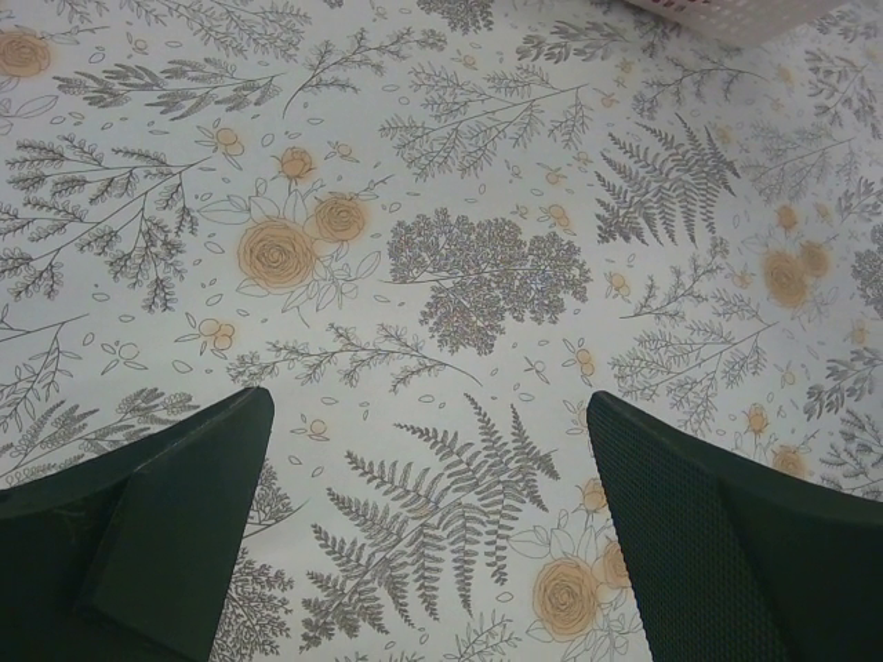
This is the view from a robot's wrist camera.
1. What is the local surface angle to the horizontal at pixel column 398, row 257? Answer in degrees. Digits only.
0
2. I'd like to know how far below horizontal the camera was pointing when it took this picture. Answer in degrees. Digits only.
65
